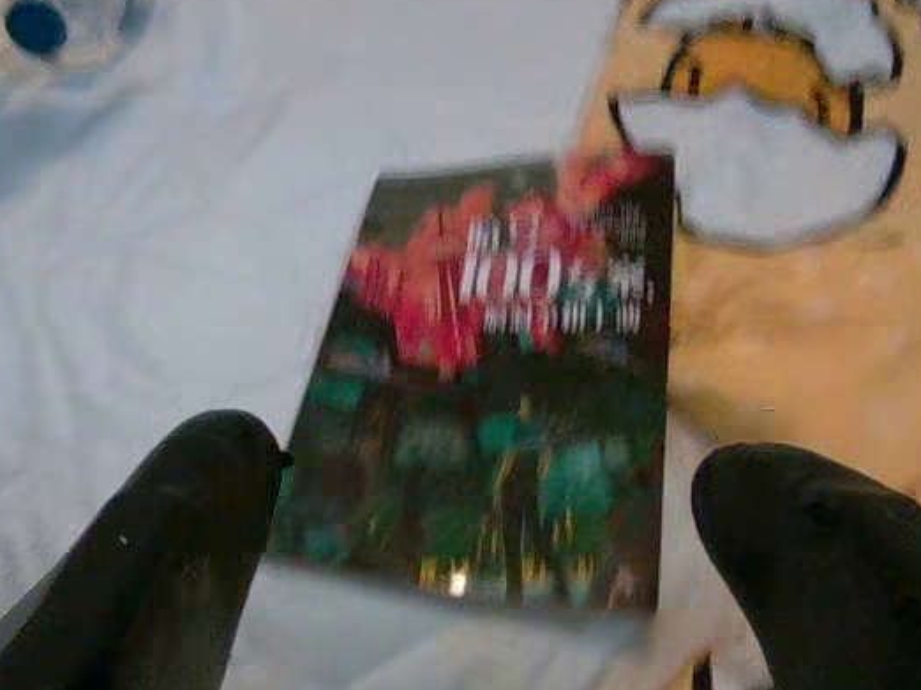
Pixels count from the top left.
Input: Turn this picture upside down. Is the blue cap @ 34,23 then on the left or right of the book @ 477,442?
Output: right
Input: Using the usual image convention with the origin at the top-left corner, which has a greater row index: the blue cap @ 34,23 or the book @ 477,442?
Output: the book
